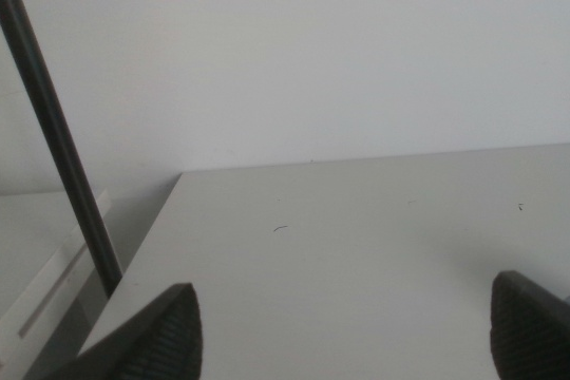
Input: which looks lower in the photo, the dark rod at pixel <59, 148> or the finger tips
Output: The finger tips are lower in the photo.
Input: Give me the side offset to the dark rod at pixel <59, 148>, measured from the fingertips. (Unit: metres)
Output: 0.244m to the left to line up with the dark rod at pixel <59, 148>.
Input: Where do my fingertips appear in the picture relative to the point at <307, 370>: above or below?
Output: In the picture, the fingertips are above the point at <307, 370>.
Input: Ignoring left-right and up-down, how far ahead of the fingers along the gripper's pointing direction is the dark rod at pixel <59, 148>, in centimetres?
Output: Close to 30.7cm.
